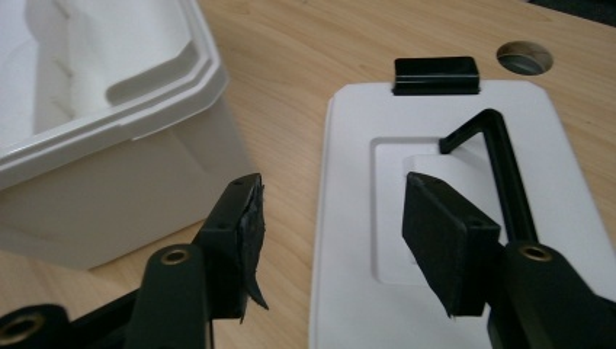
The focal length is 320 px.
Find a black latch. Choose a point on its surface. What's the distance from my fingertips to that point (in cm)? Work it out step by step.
Where the fingertips would meet: at (332, 192), depth ~ 11.2 cm
Black latch: at (436, 74), depth ~ 26.0 cm
Ahead = object depth - fingertip depth = 26.0 - 11.2 = 14.8 cm
Right of the fingertips ~ 9.8 cm
Down from the fingertips ~ -8.9 cm
Distance = sqrt(ahead**2 + right**2 + down**2) = sqrt(14.8**2 + 9.8**2 + (-8.9)**2) = 19.9 cm
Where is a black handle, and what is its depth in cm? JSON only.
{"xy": [501, 165], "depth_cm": 16.0}
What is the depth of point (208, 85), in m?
0.146
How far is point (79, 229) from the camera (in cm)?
19.5
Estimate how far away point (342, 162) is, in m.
0.240
